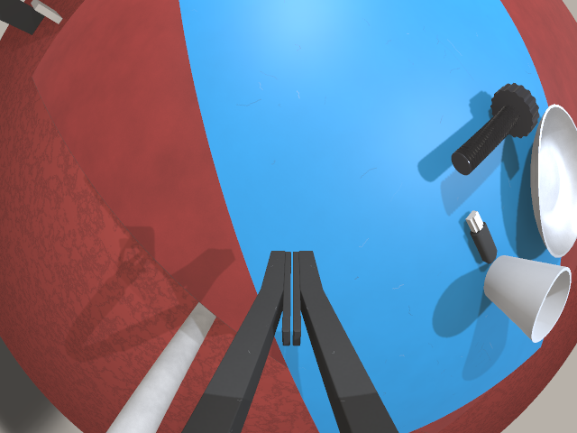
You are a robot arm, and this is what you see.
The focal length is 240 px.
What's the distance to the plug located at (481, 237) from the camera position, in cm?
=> 15.3 centimetres
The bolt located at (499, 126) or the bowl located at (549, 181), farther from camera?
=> the bowl
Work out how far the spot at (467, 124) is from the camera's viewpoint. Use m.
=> 0.152 metres
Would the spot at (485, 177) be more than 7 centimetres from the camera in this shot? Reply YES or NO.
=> YES
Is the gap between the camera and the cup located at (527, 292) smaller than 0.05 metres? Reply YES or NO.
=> NO
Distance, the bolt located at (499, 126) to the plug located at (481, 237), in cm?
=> 9.4 centimetres
